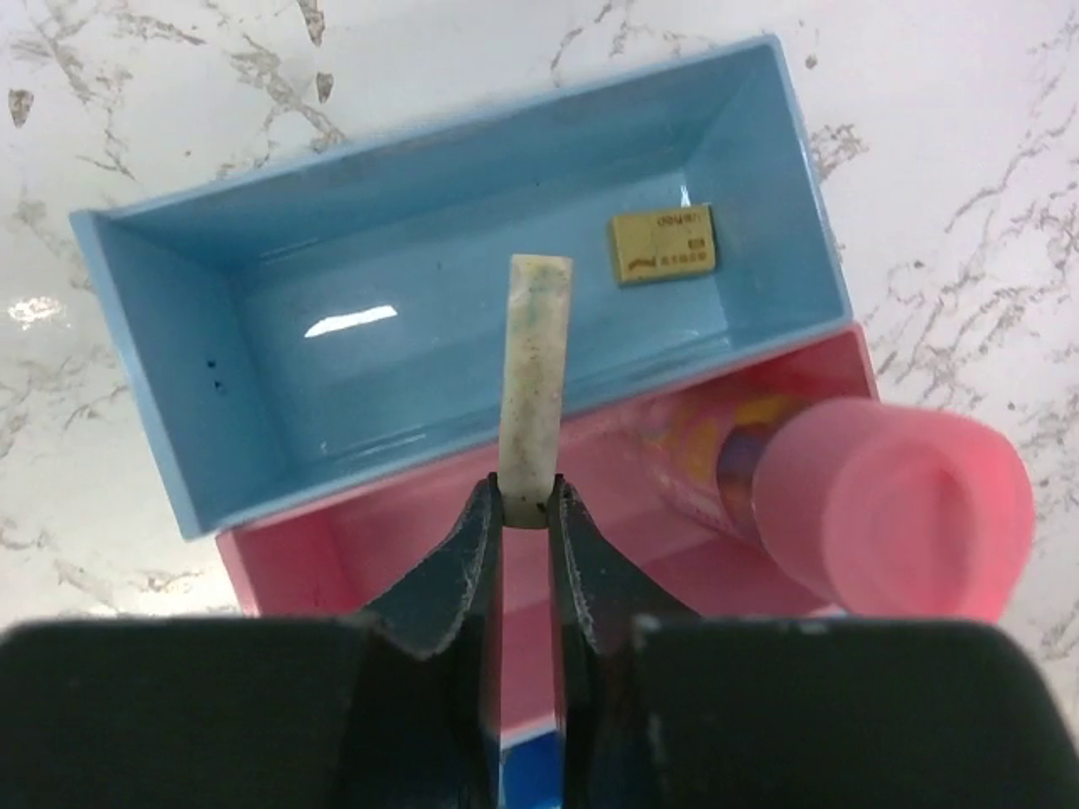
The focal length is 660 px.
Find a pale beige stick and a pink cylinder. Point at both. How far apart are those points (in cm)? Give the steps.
Pale beige stick: pixel (535, 364), depth ≈ 13.0 cm
Pink cylinder: pixel (885, 508), depth ≈ 11.3 cm
Offset across the image ≈ 6.6 cm
Depth offset = 13.0 − 11.3 = 1.7 cm
Straight-line distance = √(offset across the image² + depth offset²) = √(6.6² + 1.7²) = 6.8 cm
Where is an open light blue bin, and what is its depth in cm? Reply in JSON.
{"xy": [169, 336], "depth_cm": 15.7}
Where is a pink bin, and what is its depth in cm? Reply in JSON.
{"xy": [336, 557], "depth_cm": 22.2}
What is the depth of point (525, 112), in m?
0.15
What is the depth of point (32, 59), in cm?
19.7
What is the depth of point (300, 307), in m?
0.21
